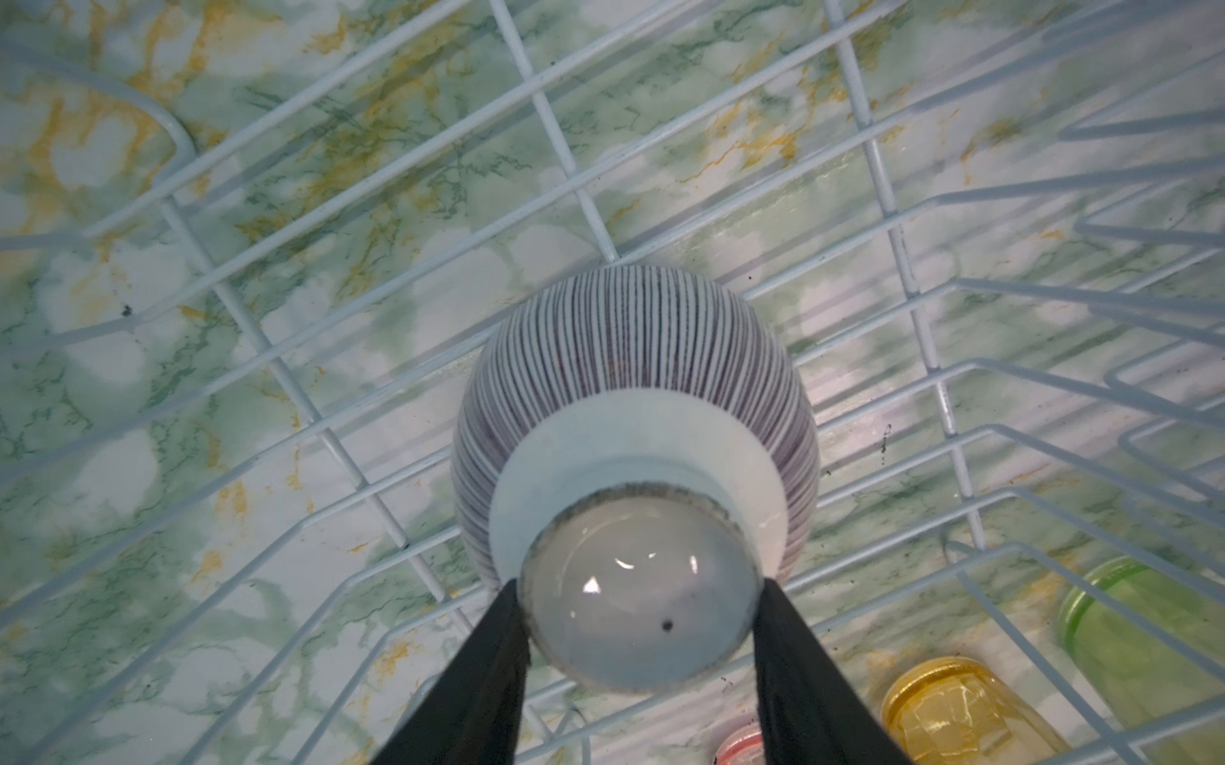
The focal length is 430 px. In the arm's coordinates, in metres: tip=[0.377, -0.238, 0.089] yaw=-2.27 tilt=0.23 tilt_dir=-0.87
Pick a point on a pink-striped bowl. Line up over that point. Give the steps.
Pink-striped bowl: pixel (637, 345)
Going straight down, the gripper lands at: (635, 602)
Error right in the image ≈ 0.001 m
Error up in the image ≈ 0.050 m
Image right, in the arm's axes = (cos(yaw), sin(yaw)) = (cos(-2.27), sin(-2.27)) = (-0.644, -0.765)
Image up, in the arm's axes = (-sin(yaw), cos(yaw)) = (0.765, -0.644)
Move = error right · image right + error up · image up = 0.001 · (-0.644, -0.765) + 0.050 · (0.765, -0.644) = (0.038, -0.033) m
Target = tip + move = (0.377, -0.238) + (0.038, -0.033) = (0.415, -0.271) m
Distance to move = √(0.038² + (-0.033)²) = 0.050 m
Lined up before moving (within 0.02 m)? 0.050 ≥ 0.02, so no
